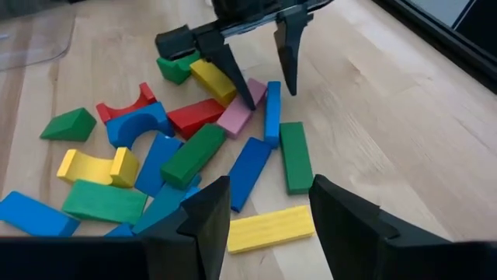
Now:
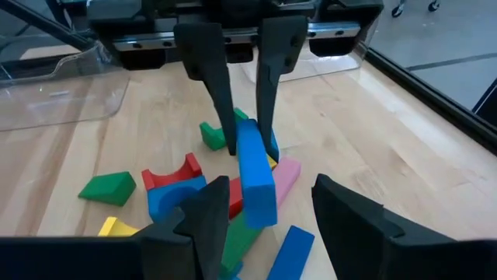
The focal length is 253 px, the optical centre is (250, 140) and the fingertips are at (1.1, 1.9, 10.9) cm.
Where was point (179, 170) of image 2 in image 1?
[136, 101]
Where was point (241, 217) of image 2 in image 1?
[196, 136]
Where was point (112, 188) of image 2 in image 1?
[70, 124]
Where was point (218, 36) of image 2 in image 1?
out of view
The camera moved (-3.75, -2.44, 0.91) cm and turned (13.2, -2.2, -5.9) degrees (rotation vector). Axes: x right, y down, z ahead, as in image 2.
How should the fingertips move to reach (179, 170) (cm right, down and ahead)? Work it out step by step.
In image 1: (136, 101)
Lens distortion: small
With the camera's turn undone = (136, 101) rotated by (-13.2, 2.2, 5.9) degrees = (150, 149)
Disparity in x = 150 − 179 = -29 px
Pixels from centre = 150 − 250 = -100 px
Depth = (focal length × move right − pixels from centre × move ahead) ÷ disparity = (253 × (-3.75) − (-100) × 0.91) ÷ (-29) = (-948.75 − (-91)) ÷ (-29) = -857.75 ÷ (-29) = 29.6 cm
Right of the camera = (x − centre x) × depth ÷ focal length = (179 − 250) × 29.6 ÷ 253 = -8.3 cm
Down from the camera = (y − centre y) × depth ÷ focal length = (170 − 140) × 29.6 ÷ 253 = 3.5 cm
Offset = (right, down, depth) − fingertips = (-8.3, 3.5, 29.6) − (1.1, 1.9, 10.9) = (-9.4, 1.6, 18.7) cm
Between the fingers? no
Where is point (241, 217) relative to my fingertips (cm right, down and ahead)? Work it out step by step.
In image 1: (196, 136)
Lens distortion: small
With the camera's turn undone = (196, 136) rotated by (-13.2, 2.2, 5.9) degrees = (203, 190)
Disparity in x = 203 − 241 = -38 px
Pixels from centre = 203 − 250 = -47 px
Depth = (focal length × move right − pixels from centre × move ahead) ÷ disparity = (253 × (-3.75) − (-47) × 0.91) ÷ (-38) = (-948.75 − (-42.77)) ÷ (-38) = -905.98 ÷ (-38) = 23.8 cm
Right of the camera = (x − centre x) × depth ÷ focal length = (241 − 250) × 23.8 ÷ 253 = -0.8 cm
Down from the camera = (y − centre y) × depth ÷ focal length = (217 − 140) × 23.8 ÷ 253 = 7.2 cm
Offset = (right, down, depth) − fingertips = (-0.8, 7.2, 23.8) − (1.1, 1.9, 10.9) = (-1.9, 5.3, 12.9) cm
Between the fingers? no
